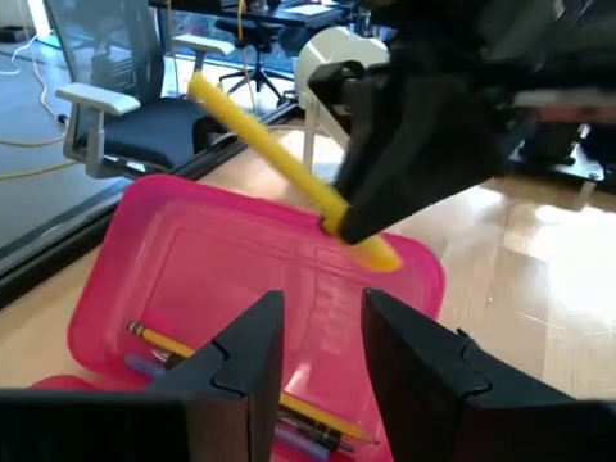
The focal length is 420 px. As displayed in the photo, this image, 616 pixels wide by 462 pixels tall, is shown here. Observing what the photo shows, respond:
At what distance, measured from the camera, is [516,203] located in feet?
1.66

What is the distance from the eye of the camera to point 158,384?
6.0 centimetres

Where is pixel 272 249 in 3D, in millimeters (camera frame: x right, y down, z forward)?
(-24, 12, 272)

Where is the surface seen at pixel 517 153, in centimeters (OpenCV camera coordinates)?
(27.3, -10.2, 56.9)

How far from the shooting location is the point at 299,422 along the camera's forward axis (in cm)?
24.7

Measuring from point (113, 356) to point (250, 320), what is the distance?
0.23 m

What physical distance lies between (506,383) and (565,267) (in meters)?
0.41

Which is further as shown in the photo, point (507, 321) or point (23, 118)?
point (23, 118)

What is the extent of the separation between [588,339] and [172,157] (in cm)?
116.6

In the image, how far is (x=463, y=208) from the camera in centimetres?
48.7

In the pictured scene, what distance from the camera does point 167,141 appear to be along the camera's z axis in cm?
134.2

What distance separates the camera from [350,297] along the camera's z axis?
260mm

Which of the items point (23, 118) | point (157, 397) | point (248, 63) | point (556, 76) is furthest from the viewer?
point (248, 63)

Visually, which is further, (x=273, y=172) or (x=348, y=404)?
(x=273, y=172)

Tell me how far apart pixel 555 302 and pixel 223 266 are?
0.29 meters

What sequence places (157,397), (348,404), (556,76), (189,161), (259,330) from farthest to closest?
(189,161) > (348,404) > (556,76) > (259,330) > (157,397)

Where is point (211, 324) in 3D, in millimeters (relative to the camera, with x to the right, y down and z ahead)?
(-64, 61, 269)

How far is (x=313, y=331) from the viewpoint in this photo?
0.26 m

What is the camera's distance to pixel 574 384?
0.999ft

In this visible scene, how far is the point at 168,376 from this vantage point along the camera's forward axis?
0.06 metres

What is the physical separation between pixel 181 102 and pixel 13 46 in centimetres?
323.1

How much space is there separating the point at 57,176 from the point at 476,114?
2333 millimetres

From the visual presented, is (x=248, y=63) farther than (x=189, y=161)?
Yes
